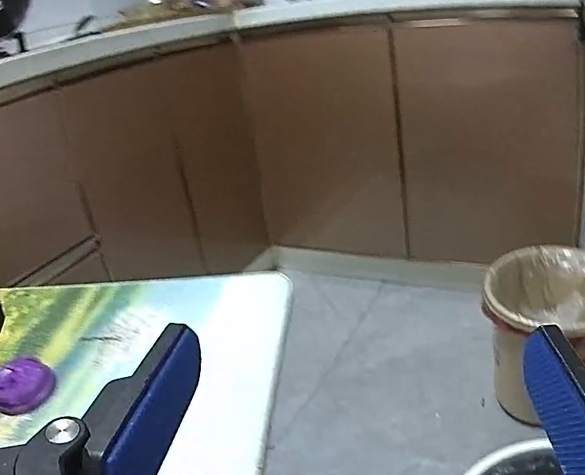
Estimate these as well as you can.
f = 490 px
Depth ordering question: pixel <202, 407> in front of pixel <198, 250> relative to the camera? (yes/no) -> Yes
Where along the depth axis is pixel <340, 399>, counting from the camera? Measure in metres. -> About 1.03 metres
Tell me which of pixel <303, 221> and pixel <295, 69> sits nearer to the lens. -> Pixel <295, 69>
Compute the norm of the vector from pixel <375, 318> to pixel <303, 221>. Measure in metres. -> About 0.37 metres
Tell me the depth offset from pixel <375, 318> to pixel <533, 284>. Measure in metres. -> About -0.38 metres
